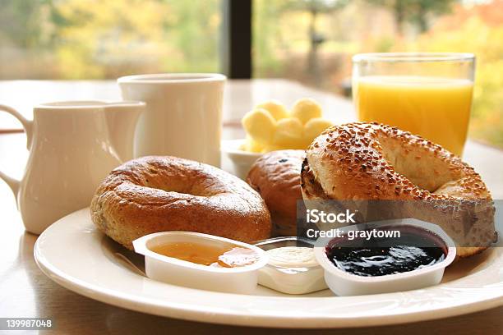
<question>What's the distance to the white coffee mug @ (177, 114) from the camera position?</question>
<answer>656 millimeters</answer>
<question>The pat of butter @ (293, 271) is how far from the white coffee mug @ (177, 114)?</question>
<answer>204 millimeters</answer>
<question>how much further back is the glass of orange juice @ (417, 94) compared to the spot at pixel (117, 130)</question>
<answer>113 millimeters</answer>
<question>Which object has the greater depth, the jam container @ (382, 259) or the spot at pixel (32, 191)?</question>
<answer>the spot at pixel (32, 191)</answer>
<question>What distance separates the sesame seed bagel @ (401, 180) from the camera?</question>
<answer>510 millimeters</answer>
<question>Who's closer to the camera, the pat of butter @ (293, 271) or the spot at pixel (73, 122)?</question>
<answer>the pat of butter @ (293, 271)</answer>
